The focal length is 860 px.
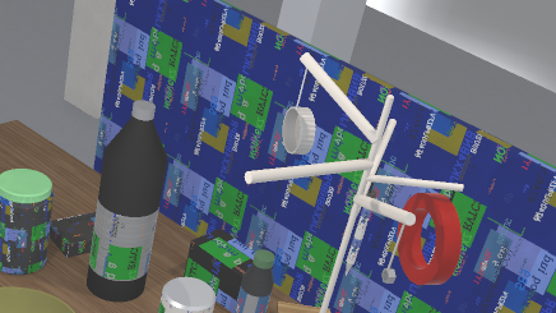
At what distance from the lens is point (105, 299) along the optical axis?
1310 millimetres

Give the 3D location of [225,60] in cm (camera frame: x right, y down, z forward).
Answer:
(-10.0, -18.3, 168.3)

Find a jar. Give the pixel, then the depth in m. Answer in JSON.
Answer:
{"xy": [21, 221], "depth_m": 1.267}

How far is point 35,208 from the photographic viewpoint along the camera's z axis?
4.152 feet

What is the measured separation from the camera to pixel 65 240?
1.375 m

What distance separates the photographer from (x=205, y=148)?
5.820 ft

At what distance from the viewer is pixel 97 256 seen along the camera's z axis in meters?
1.286

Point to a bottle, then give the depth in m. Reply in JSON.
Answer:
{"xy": [128, 208], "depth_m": 1.234}

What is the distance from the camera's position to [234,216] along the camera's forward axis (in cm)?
177.6

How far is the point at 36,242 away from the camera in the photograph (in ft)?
4.258

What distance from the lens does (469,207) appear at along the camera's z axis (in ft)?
4.718
